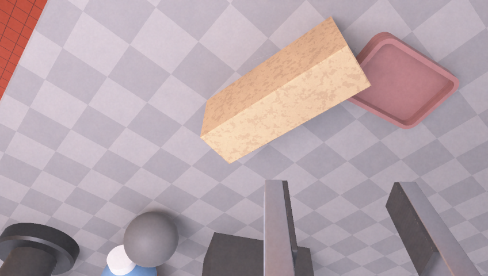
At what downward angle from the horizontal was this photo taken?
About 50 degrees.
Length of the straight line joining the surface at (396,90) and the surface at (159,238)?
About 25 cm.
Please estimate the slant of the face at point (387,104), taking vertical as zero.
About 90 degrees.
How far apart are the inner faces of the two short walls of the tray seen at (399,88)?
About 7 cm.
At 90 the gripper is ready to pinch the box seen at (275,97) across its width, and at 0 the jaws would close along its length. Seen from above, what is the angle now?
About 38 degrees.
